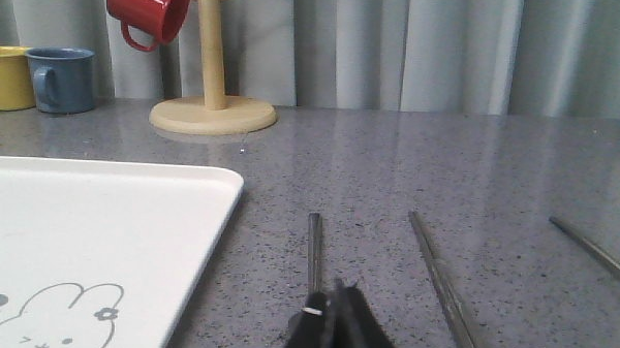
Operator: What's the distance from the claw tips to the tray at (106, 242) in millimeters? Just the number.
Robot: 263
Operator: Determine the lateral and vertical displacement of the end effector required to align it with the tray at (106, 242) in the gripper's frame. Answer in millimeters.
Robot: left: 148 and down: 77
